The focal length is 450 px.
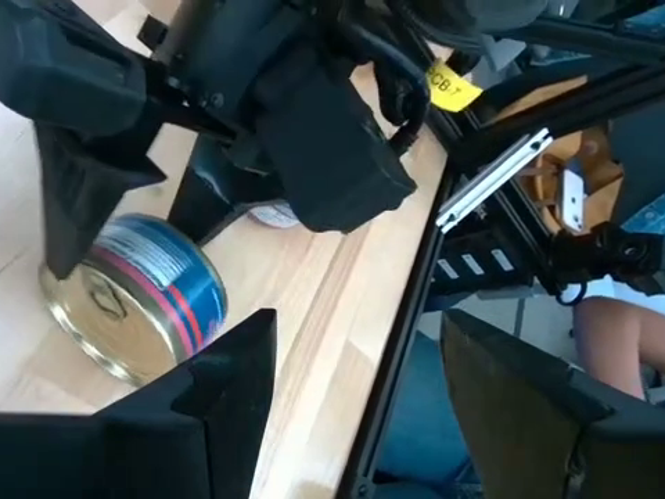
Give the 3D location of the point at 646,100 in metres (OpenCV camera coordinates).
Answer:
(0.350, -0.167, 0.519)

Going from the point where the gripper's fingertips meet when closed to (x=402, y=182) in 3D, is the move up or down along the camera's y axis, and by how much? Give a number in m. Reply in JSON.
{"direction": "up", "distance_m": 0.042}

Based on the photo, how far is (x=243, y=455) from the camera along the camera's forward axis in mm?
76

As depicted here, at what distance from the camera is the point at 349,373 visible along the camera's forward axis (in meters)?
0.366

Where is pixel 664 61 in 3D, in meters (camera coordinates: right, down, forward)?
(0.365, -0.207, 0.513)

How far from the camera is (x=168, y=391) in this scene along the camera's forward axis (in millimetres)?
64

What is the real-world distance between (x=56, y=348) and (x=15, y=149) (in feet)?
0.353

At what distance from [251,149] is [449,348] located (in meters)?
0.118

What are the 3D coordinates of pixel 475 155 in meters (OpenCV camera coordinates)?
(0.171, -0.112, 0.549)

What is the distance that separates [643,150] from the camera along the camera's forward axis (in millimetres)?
1130

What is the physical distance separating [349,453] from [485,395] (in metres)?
0.305

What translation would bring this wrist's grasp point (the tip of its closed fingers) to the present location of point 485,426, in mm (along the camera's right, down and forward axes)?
(22, 10, -33)

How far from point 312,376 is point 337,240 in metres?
0.117

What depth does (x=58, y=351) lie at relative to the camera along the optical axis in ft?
0.734

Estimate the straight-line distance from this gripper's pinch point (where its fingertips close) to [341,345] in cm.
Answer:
26.2

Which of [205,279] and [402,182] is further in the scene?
[205,279]

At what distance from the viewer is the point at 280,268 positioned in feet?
1.108

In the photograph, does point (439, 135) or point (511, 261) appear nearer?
point (439, 135)

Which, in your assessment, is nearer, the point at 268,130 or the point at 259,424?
the point at 259,424

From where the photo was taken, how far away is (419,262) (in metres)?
0.464

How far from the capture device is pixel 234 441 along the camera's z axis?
2.77 inches

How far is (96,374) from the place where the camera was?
234 mm

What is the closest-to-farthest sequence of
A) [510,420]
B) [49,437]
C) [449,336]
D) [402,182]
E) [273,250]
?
[49,437], [510,420], [449,336], [402,182], [273,250]

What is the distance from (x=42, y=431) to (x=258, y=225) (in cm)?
30.2

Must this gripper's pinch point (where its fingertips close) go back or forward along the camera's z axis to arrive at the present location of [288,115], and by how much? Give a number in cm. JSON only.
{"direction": "forward", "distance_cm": 4.3}

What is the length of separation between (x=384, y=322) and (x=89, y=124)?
333 mm

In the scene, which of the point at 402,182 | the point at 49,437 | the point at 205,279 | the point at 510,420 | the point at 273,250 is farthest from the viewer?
the point at 273,250
